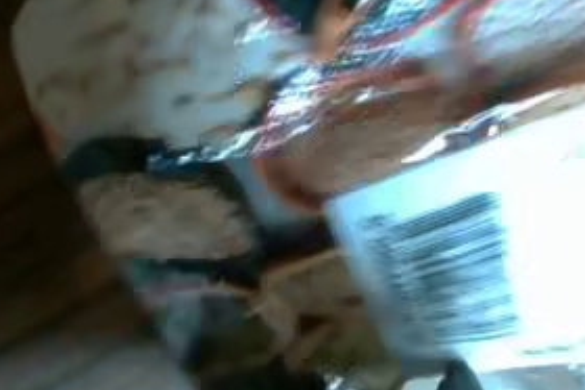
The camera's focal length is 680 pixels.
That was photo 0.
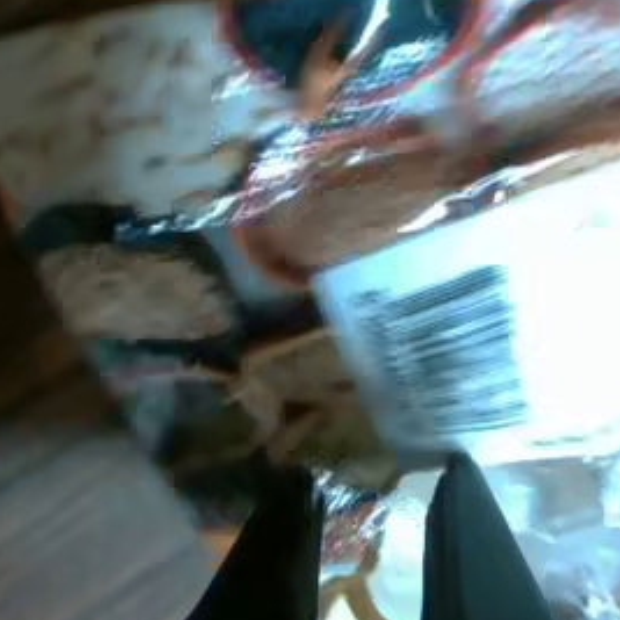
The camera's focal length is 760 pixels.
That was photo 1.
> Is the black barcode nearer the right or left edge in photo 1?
Right
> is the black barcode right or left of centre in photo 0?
Right
